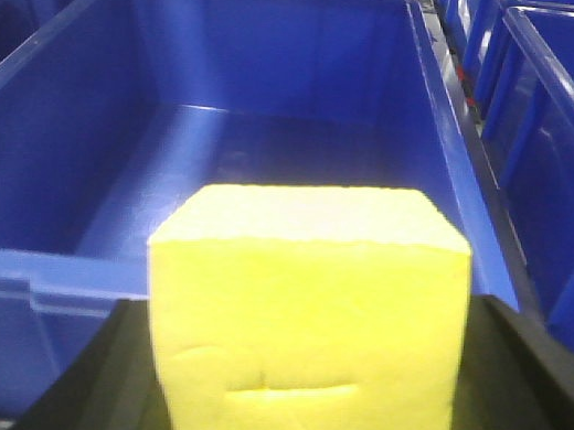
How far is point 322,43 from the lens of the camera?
0.66 m

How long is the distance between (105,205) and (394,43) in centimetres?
37.9

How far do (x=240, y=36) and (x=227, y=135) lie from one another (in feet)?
0.40

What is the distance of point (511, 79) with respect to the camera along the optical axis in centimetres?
61.5

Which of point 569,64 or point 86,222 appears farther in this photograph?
point 569,64

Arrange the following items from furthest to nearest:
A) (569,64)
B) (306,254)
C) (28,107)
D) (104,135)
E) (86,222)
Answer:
(569,64) → (104,135) → (86,222) → (28,107) → (306,254)

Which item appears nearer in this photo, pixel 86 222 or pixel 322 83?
pixel 86 222

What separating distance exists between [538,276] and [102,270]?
400 mm

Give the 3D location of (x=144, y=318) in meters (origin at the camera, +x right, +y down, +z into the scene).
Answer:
(-0.026, 0.018, 0.100)

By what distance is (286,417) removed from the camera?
3.36 inches

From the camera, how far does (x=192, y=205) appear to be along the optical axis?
9.1 cm

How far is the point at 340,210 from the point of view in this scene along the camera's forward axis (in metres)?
0.09

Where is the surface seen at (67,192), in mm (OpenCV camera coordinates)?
(-205, -22, 519)

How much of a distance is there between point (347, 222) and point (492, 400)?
0.03 meters

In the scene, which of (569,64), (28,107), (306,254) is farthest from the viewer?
(569,64)

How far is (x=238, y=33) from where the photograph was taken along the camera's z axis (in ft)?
2.15

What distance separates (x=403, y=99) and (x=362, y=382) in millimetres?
509

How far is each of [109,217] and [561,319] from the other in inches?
16.64

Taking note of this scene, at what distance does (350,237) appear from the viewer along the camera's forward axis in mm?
77

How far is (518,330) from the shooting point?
0.09 metres

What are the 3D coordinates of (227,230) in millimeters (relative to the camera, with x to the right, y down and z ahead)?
(-8, 2, 78)

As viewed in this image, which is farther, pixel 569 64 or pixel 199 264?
pixel 569 64

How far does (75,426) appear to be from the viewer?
75mm
